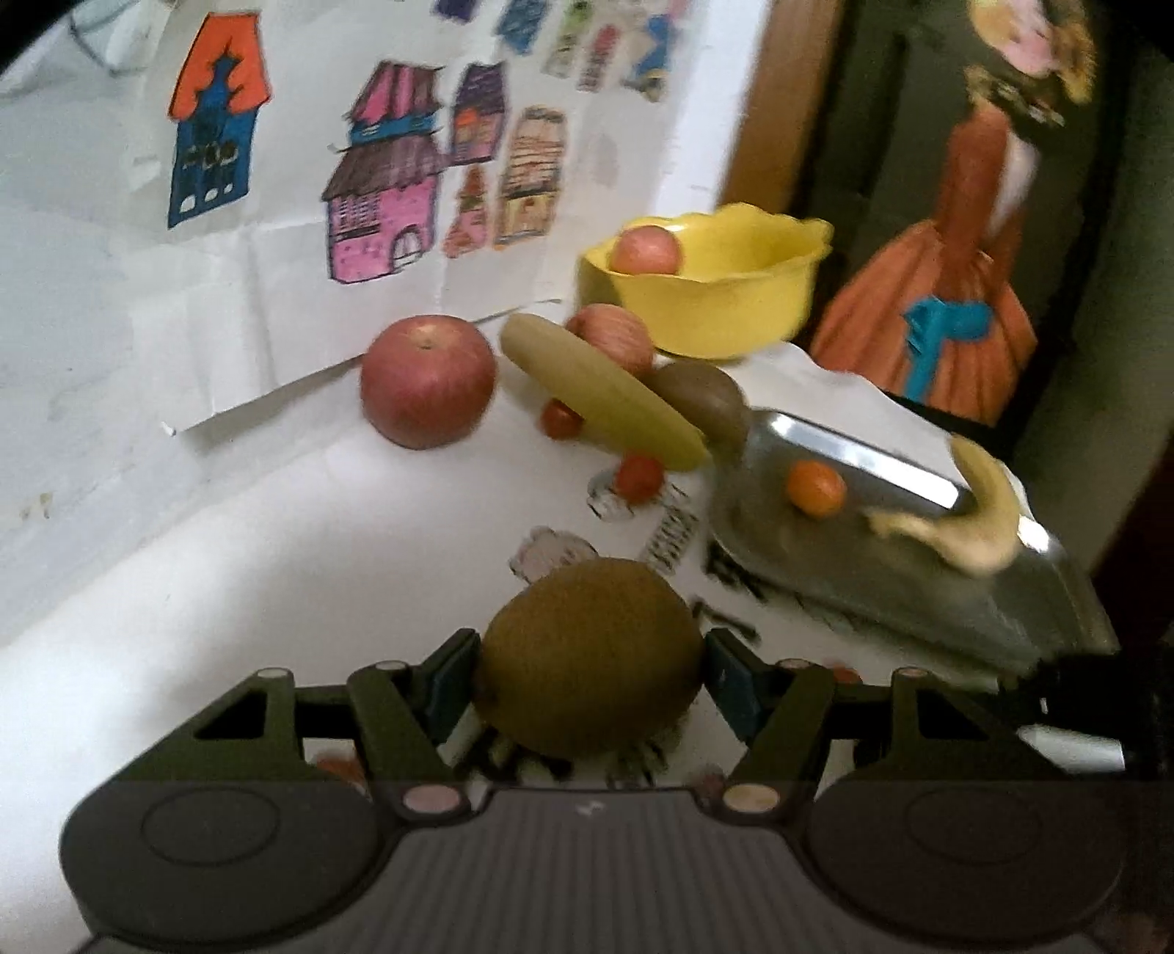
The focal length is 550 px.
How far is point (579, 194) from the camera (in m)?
0.39
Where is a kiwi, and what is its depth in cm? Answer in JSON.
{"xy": [588, 664], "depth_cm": 12.6}
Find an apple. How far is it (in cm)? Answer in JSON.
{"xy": [430, 372], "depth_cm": 23.2}
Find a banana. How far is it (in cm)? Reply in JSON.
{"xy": [980, 541], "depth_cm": 26.7}
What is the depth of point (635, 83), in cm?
37.0
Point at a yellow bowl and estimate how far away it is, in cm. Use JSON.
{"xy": [739, 296], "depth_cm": 37.7}
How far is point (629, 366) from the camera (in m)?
0.31
